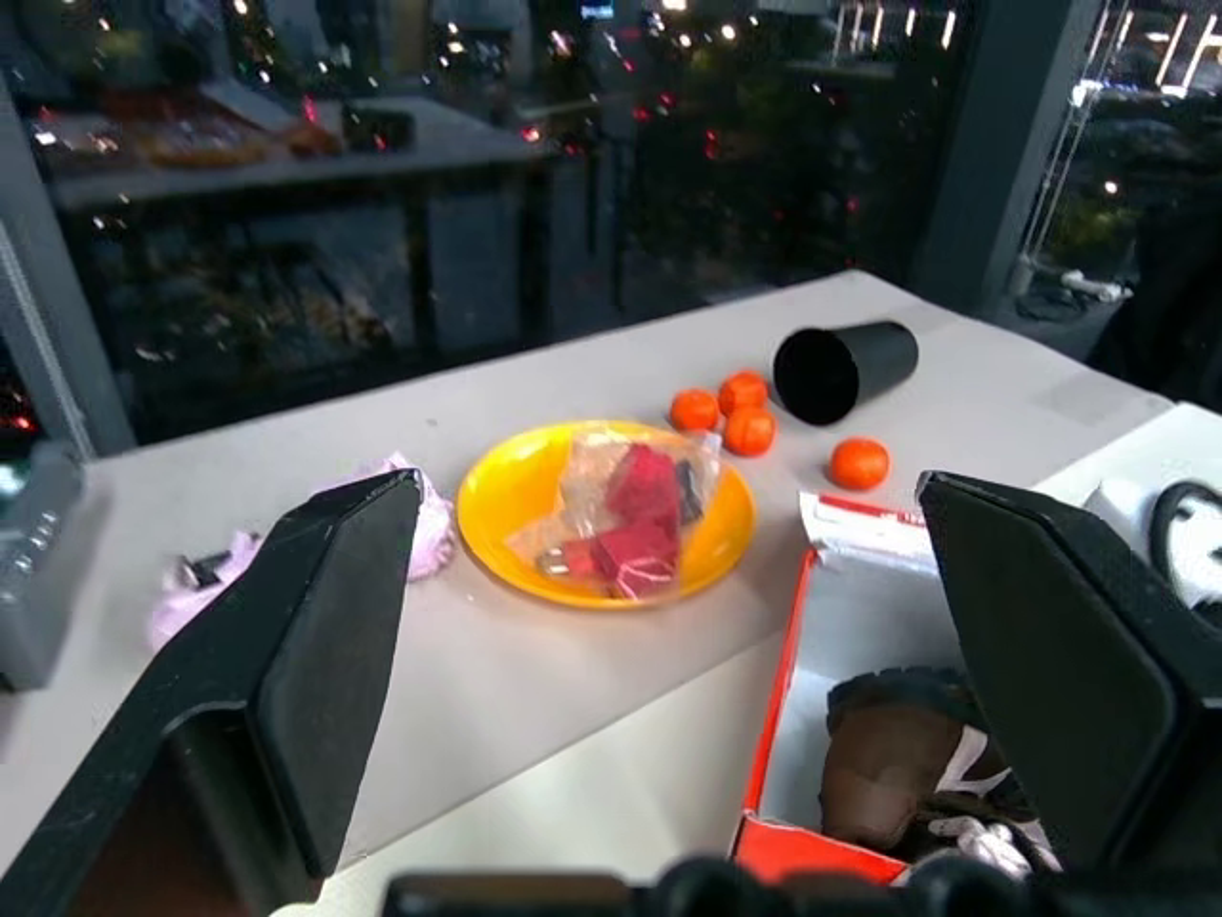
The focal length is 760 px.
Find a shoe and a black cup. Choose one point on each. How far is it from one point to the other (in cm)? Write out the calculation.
Shoe: pixel (913, 755), depth ≈ 28.8 cm
Black cup: pixel (829, 371), depth ≈ 65.0 cm
Gap across the image ≈ 20.3 cm
Depth gap = 65.0 - 28.8 = 36.2 cm
Distance = √(gap across the image² + depth gap²) = √(20.3² + 36.2²) = 41.5 cm
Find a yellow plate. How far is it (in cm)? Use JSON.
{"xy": [506, 491], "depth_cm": 51.5}
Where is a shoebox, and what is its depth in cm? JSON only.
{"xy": [871, 612], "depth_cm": 36.0}
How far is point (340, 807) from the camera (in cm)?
7.3
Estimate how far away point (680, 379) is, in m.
0.68
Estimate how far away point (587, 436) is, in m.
0.55
